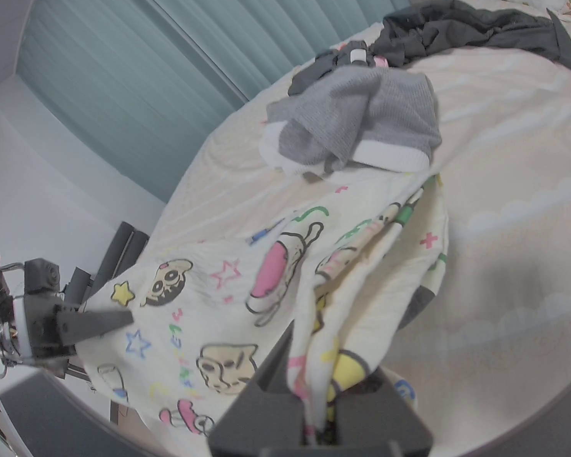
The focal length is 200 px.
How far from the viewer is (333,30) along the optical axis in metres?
0.876

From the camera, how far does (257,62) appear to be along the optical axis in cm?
107.8

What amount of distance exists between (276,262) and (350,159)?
15.7 centimetres

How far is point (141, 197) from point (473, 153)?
269.0 cm

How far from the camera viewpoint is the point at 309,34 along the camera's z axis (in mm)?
911

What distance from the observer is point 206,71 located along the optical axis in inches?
44.56

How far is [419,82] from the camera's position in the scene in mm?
151

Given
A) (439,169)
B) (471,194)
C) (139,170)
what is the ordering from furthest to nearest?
(139,170), (439,169), (471,194)

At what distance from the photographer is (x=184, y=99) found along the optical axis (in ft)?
4.306

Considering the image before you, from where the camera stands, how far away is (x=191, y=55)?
1.030 m

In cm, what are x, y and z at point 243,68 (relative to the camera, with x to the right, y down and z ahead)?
(-31.9, -107.6, 111.2)

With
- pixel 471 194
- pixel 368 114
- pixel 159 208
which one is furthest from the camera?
pixel 159 208

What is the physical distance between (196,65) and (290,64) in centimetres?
67.0

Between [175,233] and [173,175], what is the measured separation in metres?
1.727

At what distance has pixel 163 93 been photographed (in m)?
1.256

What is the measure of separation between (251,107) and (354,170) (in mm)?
906

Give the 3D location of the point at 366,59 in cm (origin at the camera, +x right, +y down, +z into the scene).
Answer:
(11.6, -25.6, 22.4)

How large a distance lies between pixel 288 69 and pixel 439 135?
137.6cm

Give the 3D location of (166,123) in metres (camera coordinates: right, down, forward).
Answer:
(-1.064, -0.880, 1.475)

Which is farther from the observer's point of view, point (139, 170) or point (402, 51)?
point (139, 170)

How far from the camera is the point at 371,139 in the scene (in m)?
0.181

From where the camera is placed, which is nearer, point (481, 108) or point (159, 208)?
point (481, 108)

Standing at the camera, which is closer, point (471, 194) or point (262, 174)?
point (471, 194)
